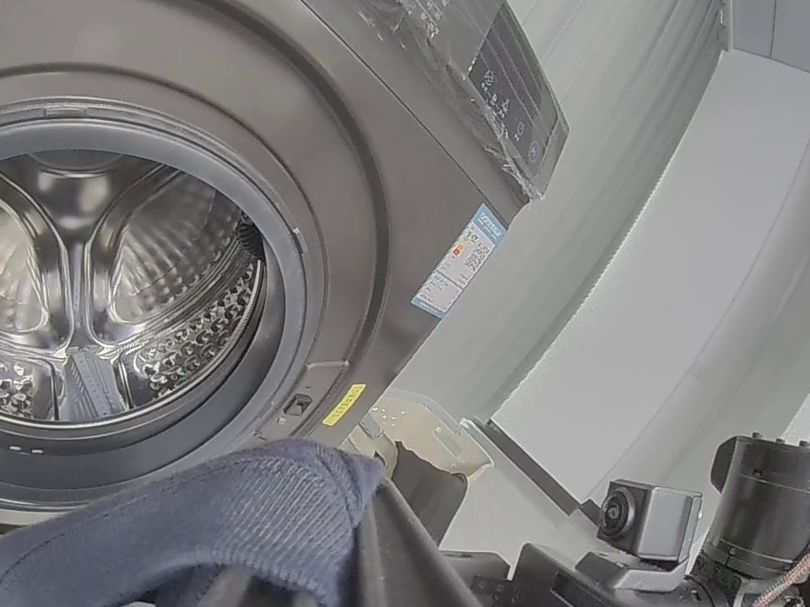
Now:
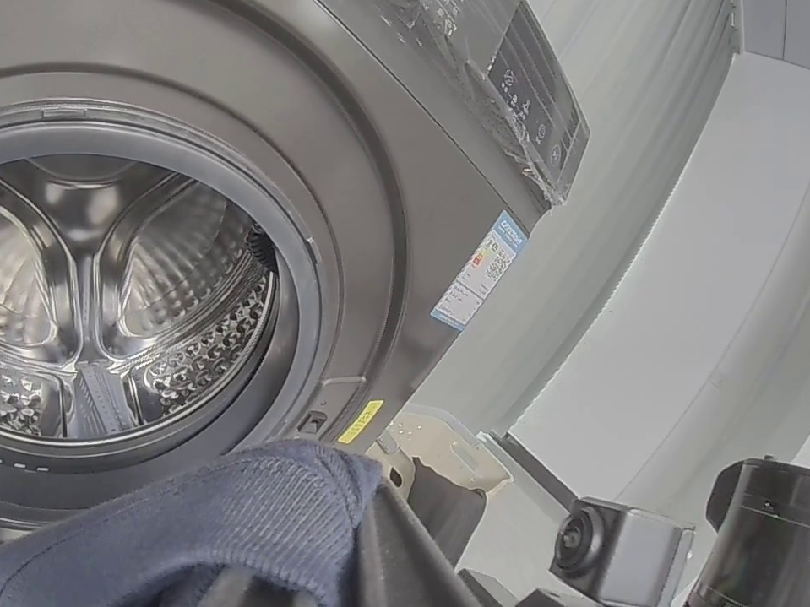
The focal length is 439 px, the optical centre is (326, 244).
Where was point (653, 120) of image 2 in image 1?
[638, 115]
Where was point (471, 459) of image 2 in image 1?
[453, 445]
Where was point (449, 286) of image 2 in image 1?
[430, 275]
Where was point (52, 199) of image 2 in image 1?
[44, 188]
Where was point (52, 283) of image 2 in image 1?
[44, 270]
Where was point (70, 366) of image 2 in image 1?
[61, 352]
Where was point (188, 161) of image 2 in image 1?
[182, 157]
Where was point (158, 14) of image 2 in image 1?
[154, 17]
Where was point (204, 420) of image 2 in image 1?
[193, 403]
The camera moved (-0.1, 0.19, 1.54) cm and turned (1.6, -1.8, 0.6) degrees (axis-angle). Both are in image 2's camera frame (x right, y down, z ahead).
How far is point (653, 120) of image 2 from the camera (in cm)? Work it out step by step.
Match in image 1: (638, 115)
Lens distortion: too large to triangulate
Estimated depth ≈ 162.2 cm
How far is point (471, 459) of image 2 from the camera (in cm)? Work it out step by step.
Match in image 1: (453, 445)
Lens distortion: too large to triangulate
Estimated depth ≈ 96.8 cm
